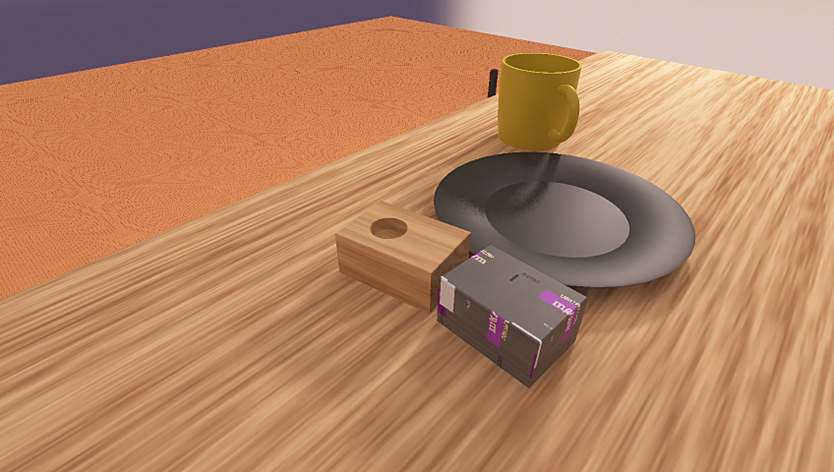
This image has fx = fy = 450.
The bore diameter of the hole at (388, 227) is 0.026 metres.
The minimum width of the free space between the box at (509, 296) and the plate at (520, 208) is 0.009 metres.
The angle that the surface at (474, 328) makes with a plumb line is 0°.
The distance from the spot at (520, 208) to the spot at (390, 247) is 0.149 metres.
